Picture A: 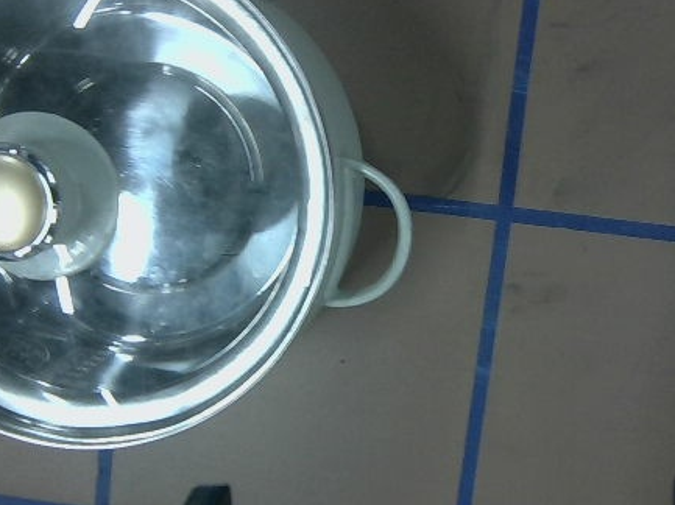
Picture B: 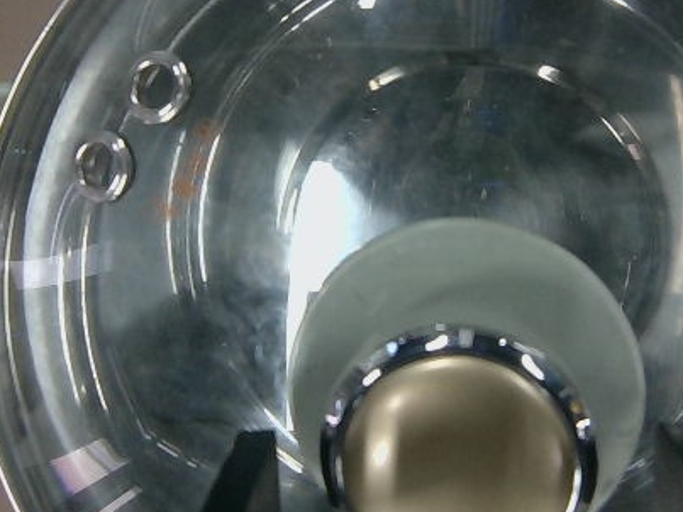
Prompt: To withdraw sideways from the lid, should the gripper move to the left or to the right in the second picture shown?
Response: Left

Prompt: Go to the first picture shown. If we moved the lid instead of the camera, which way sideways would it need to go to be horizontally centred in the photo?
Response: Right

